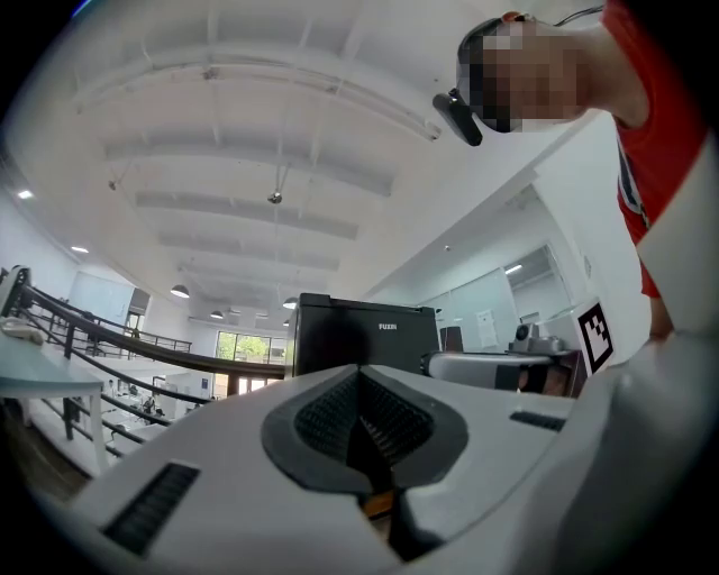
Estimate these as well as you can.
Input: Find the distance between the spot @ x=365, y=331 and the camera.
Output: about 40 cm
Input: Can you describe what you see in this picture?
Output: A wide-angle view over a gripper shows a bright indoor space with a white ceiling, a curved railing, a black case or box, and a person leaning in from the right with headgear on.
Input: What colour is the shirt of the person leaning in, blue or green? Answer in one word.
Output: Red
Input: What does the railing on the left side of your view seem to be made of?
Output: The railing appears to be made of dark-painted metal.
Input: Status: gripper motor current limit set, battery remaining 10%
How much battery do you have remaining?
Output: 10% remaining
